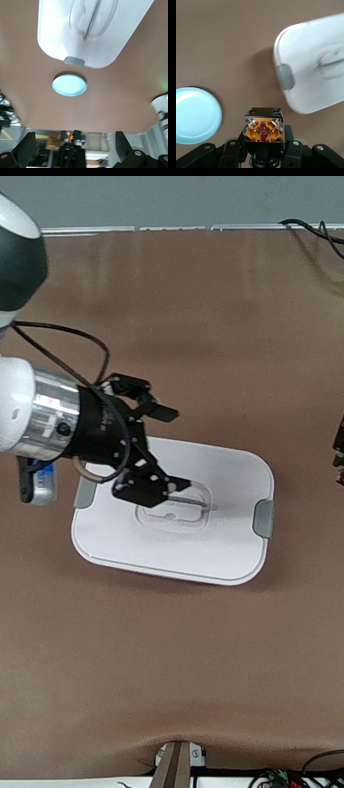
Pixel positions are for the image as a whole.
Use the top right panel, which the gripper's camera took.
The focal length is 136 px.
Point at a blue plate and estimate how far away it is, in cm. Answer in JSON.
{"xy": [189, 115], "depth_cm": 43.7}
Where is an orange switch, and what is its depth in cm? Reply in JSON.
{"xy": [263, 128], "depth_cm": 11.8}
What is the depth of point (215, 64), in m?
0.445
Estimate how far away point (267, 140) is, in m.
0.115
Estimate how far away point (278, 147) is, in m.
0.115
